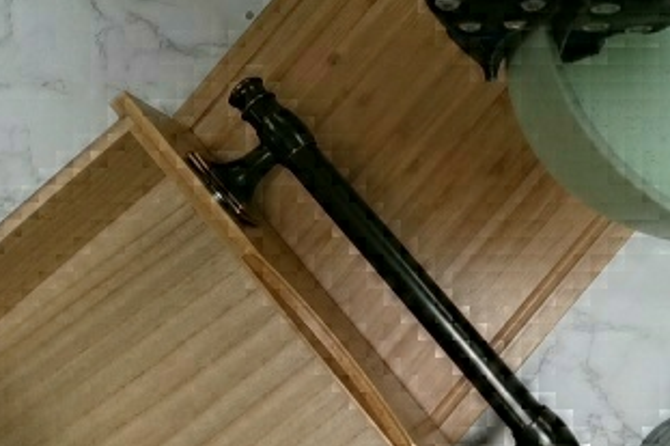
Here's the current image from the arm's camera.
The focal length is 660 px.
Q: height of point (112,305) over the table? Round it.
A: Its height is 4 centimeters.
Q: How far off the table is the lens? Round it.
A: It's 48 centimeters up.
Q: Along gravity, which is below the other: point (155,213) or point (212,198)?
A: Point (155,213) is lower.
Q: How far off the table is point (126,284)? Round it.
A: Its height is 4 centimeters.
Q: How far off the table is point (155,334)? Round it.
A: It's 4 centimeters up.
